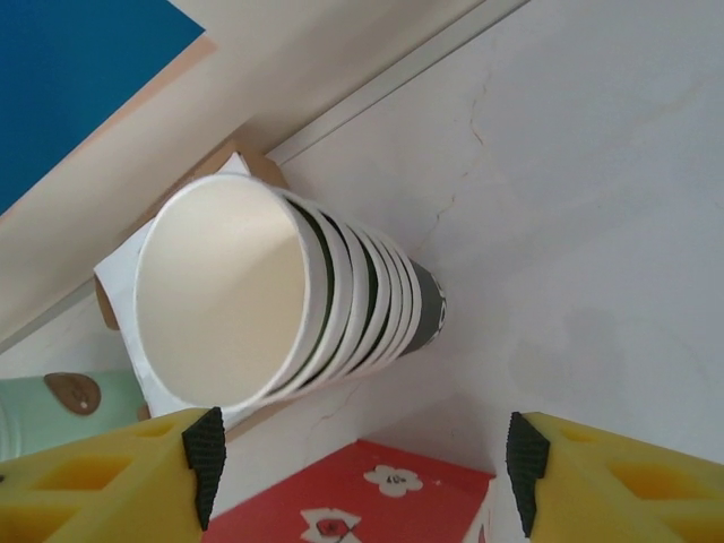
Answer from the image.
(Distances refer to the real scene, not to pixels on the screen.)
Question: Compute the norm of the vector from the spot at pixel (537, 422) to the spot at pixel (410, 138).
Answer: approx. 313 mm

Question: Of the spot at pixel (147, 459) and the spot at pixel (489, 223), is the latter farther from the camera? Return a boolean.
Answer: true

Question: what is distance of the spot at pixel (422, 275) to the camera
Answer: approx. 271 mm

Question: Guess how far the spot at pixel (514, 183) is from the lens.
Answer: approx. 323 mm

Question: Looking at this photo, what's the depth of the spot at pixel (410, 138)?
Answer: approx. 364 mm

Question: Which is at less depth: the spot at pixel (86, 431) or the spot at pixel (537, 422)?
Answer: the spot at pixel (537, 422)

